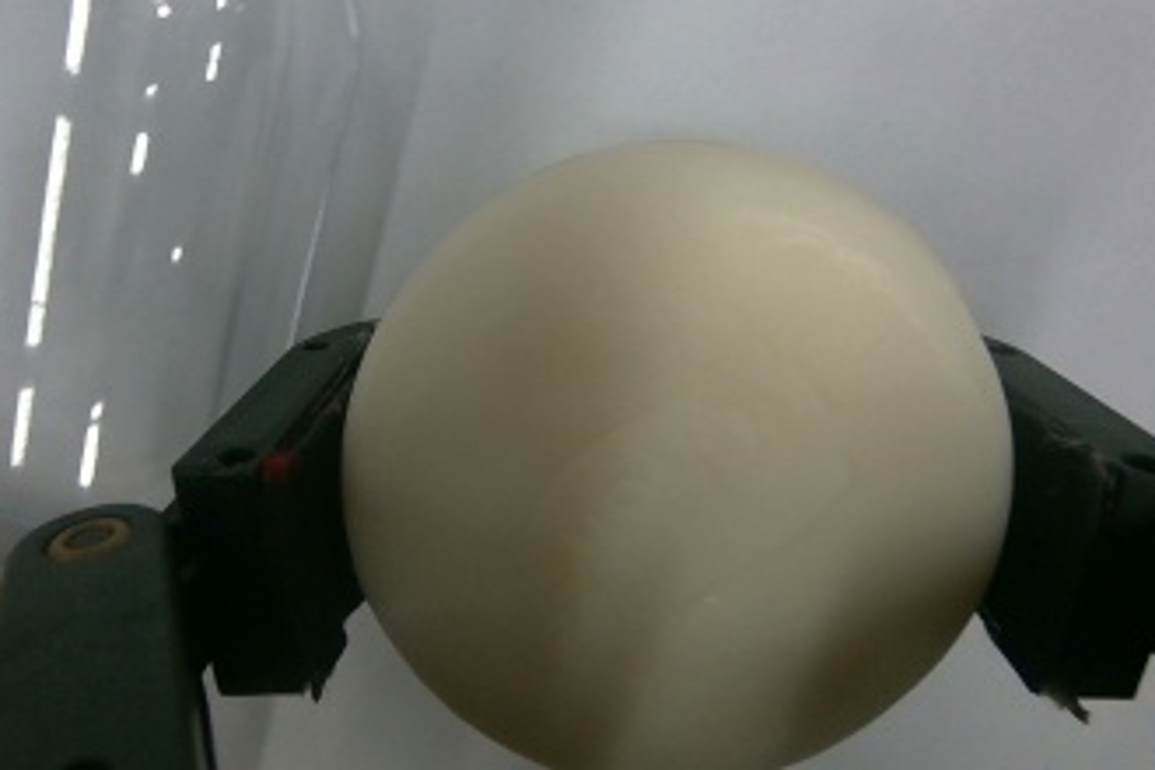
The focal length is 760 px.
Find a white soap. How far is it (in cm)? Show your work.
Location: (677, 432)
Opposite edges: (344, 456), (1009, 456)
Size in pixels = 1009 − 344 = 665 px
Physical size ≈ 6.3 cm
Distance from the camera = focal length × physical size ÷ size in pixels = 760 × 6.3 ÷ 665 = 7.2 cm
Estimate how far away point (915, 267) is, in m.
0.07
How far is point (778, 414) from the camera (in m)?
0.07
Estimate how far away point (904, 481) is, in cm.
6.7
